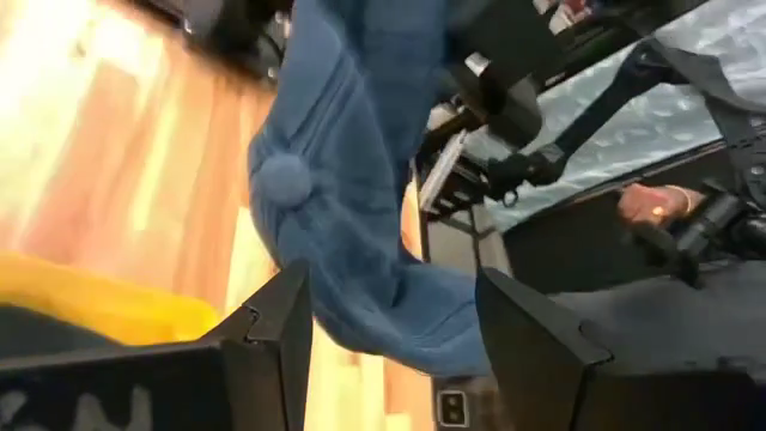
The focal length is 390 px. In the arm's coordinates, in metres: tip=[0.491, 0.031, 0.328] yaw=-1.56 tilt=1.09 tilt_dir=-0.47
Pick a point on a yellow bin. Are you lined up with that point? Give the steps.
Yellow bin: pixel (141, 316)
Spot straight below the gripper: (143, 399)
Error right in the image ≈ -0.022 m
Error up in the image ≈ 0.058 m
Image right, in the arm's axes = (cos(yaw), sin(yaw)) = (cos(-1.56), sin(-1.56)) = (0.011, -1.000)
Image up, in the arm's axes = (-sin(yaw), cos(yaw)) = (1.000, 0.011)
Move = error right · image right + error up · image up = -0.022 · (0.011, -1.000) + 0.058 · (1.000, 0.011) = (0.058, 0.023) m
Goal = tip + move = (0.491, 0.031) + (0.058, 0.023) = (0.549, 0.054) m
Distance to move = √(0.058² + 0.023²) = 0.062 m
Lined up (within 0.02 m)? 0.062 ≥ 0.02, so no
